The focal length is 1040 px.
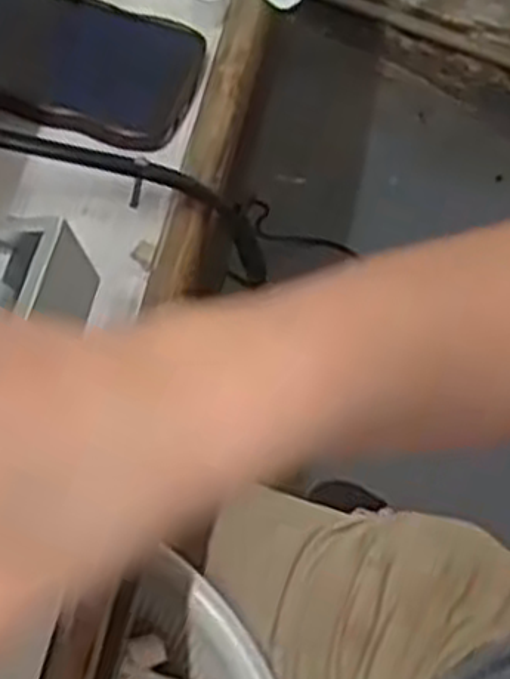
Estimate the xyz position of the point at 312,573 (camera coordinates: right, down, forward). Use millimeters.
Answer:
(31, 128, 563)

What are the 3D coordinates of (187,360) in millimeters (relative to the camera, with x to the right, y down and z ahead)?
(-16, 5, 235)

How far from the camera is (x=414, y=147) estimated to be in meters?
1.597

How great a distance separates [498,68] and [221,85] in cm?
117.1

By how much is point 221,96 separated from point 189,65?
0.95 inches

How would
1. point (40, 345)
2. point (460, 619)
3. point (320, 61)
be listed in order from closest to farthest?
point (40, 345) < point (460, 619) < point (320, 61)

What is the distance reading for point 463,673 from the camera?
1.602ft

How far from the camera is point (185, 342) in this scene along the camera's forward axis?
0.781ft

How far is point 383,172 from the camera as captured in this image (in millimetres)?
1570

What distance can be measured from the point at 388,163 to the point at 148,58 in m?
1.068

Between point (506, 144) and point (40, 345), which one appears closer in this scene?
point (40, 345)

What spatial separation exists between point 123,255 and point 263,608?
0.214 m

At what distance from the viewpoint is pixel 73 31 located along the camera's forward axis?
1.747 feet

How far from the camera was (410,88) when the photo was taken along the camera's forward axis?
5.450 feet

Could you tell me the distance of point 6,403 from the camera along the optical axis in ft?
0.652

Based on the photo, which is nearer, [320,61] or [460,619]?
[460,619]

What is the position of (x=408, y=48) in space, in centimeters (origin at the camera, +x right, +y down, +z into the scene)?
(23.2, -44.5, 165.7)

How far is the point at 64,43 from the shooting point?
52.6 centimetres

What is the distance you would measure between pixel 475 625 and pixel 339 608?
0.237ft

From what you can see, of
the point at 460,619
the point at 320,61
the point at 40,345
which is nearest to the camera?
the point at 40,345

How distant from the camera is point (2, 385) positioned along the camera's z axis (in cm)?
20.0

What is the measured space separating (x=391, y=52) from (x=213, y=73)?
1.178 meters
